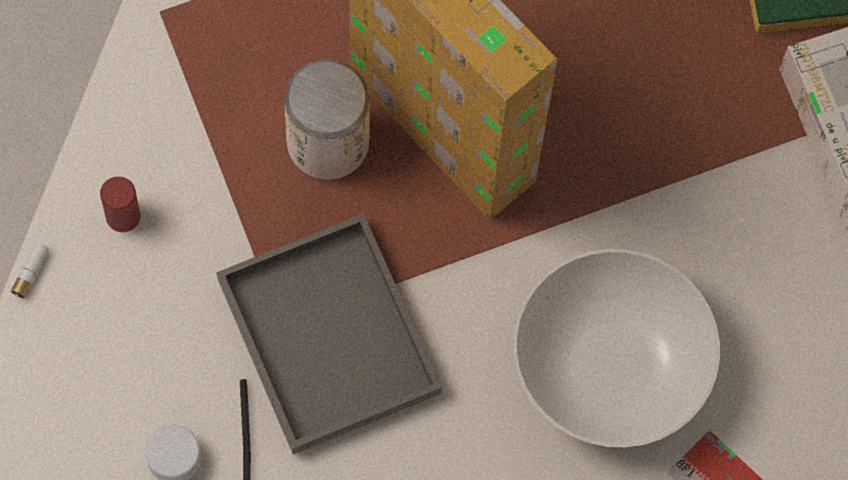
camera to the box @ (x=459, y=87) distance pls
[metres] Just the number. 2.32
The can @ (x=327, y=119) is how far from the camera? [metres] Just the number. 2.42
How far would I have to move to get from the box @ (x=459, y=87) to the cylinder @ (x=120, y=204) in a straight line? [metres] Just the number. 0.33
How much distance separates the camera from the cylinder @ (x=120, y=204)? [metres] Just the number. 2.45
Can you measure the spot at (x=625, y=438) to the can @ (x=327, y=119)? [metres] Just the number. 0.38
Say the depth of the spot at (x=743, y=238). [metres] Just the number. 2.52
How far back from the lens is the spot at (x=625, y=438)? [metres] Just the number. 2.42
